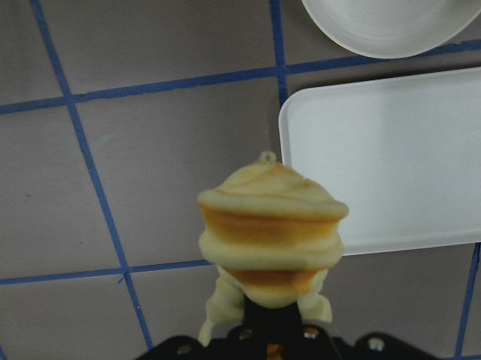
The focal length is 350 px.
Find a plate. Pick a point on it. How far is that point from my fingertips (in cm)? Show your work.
Where the fingertips would meet: at (267, 305), depth ~ 16.0 cm
Plate: at (381, 29), depth ~ 35.0 cm
Ahead = object depth - fingertip depth = 35.0 - 16.0 = 19.0 cm
Right of the fingertips ~ 12.8 cm
Down from the fingertips ~ -20.9 cm
Distance = sqrt(ahead**2 + right**2 + down**2) = sqrt(19.0**2 + 12.8**2 + (-20.9)**2) = 31.0 cm
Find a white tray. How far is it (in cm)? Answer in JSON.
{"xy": [391, 145], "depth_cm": 40.5}
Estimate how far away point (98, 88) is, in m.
0.384
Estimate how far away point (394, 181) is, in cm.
42.3
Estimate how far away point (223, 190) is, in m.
0.128
